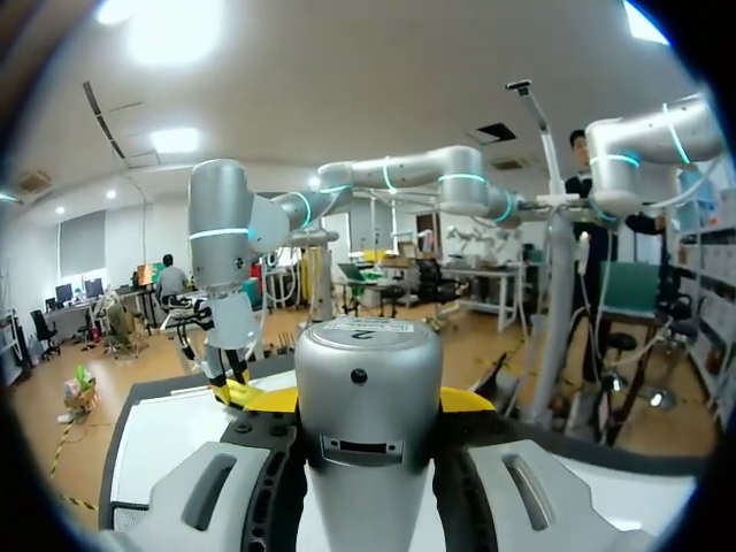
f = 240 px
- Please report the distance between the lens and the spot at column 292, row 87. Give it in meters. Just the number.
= 1.648
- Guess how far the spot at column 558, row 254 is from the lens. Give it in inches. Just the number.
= 28.3
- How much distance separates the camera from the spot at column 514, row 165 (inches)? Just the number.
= 137.9
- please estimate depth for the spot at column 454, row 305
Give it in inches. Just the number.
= 152.0
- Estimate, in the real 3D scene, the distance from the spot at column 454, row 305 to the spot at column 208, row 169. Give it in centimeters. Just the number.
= 396.1
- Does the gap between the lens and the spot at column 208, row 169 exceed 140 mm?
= yep
